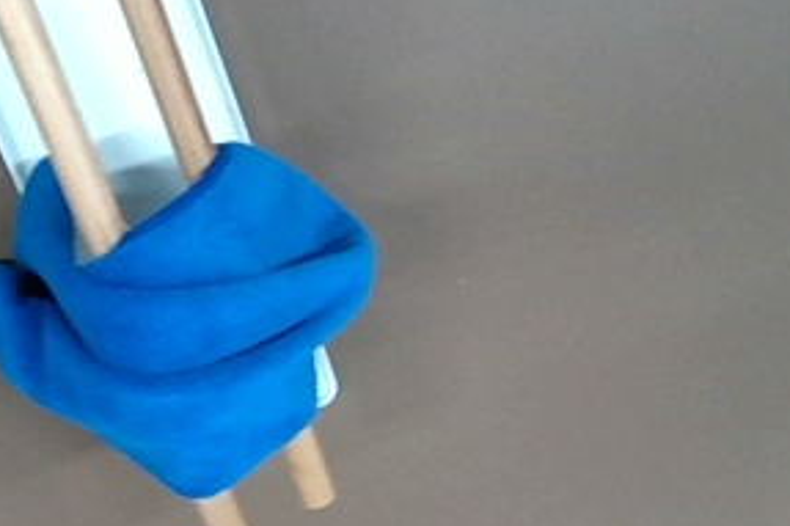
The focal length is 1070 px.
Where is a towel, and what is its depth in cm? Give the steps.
Position in the image: (172, 345)
Endpoints: (52, 408), (228, 145)
Size in pixels = √((228 - 52)² + (408 - 145)²) = 316 px
Actual size ≈ 11.9 cm
Depth = focal length × actual size / size in pixels = 1070 × 11.9 / 316 = 40.3 cm
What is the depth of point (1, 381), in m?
0.513
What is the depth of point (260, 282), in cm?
39.3
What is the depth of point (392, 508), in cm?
58.5
